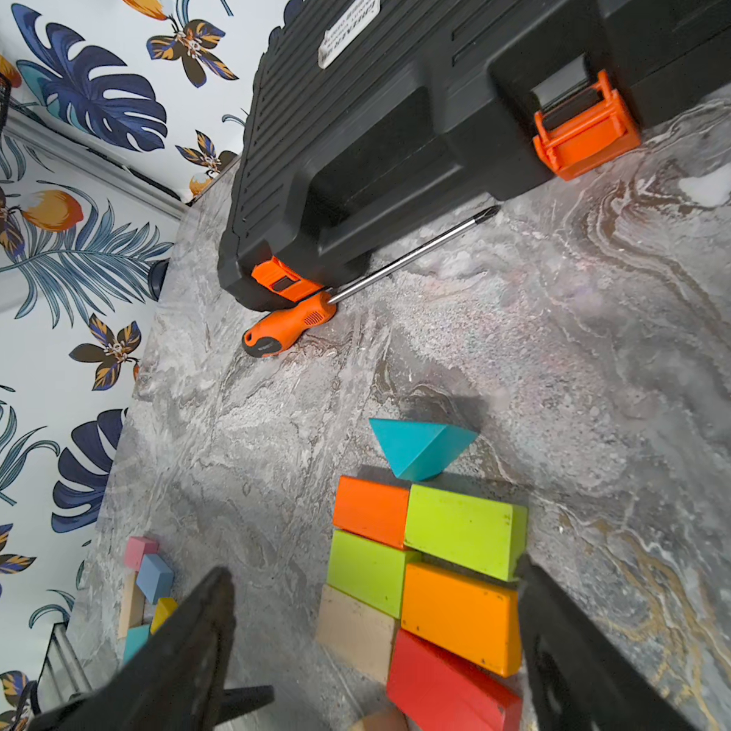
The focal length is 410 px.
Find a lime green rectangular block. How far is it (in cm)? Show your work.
Position in the image: (471, 531)
Edge pixels: (407, 521), (524, 545)
Span in pixels = √((524 − 407)² + (545 − 521)²) = 119 px
True span ≈ 6.1 cm
Distance = focal length × true span ÷ span in pixels = 410 × 6.1 ÷ 119 = 21.0 cm
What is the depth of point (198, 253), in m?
0.68
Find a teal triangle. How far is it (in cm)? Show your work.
Position in the image: (422, 448)
Edge pixels: (419, 480), (424, 423)
Span in pixels = √((424 − 419)² + (480 − 423)²) = 57 px
True span ≈ 3.1 cm
Distance = focal length × true span ÷ span in pixels = 410 × 3.1 ÷ 57 = 22.3 cm
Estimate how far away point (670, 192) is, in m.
0.19
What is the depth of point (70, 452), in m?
0.69
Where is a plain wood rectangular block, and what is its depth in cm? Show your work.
Position in the image: (357, 630)
Edge pixels: (342, 660), (368, 606)
Span in pixels = √((368 − 342)² + (660 − 606)²) = 60 px
True span ≈ 3.3 cm
Distance = focal length × true span ÷ span in pixels = 410 × 3.3 ÷ 60 = 22.6 cm
